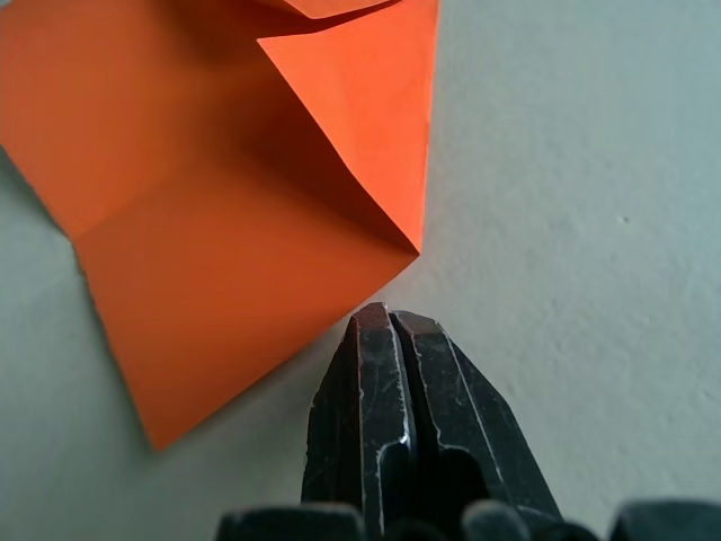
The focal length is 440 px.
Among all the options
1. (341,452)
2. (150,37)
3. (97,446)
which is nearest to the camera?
(341,452)

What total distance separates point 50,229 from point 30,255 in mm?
10

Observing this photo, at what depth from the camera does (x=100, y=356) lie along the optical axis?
4.94 inches

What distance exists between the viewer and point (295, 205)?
0.386 ft

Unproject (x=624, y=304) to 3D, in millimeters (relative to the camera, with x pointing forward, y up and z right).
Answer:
(106, -9, 64)

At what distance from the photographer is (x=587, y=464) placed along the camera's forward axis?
3.72 inches

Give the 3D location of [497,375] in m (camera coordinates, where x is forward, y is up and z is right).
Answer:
(0.105, -0.026, 0.033)

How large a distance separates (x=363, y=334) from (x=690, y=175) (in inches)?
4.04

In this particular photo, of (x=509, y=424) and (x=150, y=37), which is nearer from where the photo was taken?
(x=509, y=424)

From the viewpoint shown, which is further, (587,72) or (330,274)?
(587,72)

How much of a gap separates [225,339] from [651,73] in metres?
0.14

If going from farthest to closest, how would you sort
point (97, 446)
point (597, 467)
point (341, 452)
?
point (97, 446) → point (597, 467) → point (341, 452)

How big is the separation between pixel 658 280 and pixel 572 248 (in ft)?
0.07

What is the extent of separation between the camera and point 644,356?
3.96 inches

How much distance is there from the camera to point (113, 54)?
0.14 metres

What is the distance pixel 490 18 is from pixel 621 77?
4.5cm

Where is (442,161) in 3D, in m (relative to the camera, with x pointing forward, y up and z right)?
(0.126, 0.030, 0.024)

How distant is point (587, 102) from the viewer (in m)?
0.13

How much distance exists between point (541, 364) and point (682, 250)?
4.7cm

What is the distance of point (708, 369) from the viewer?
9.8 cm

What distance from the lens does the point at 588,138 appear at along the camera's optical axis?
0.407 feet

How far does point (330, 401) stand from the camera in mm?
67

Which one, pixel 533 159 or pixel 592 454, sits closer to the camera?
pixel 592 454
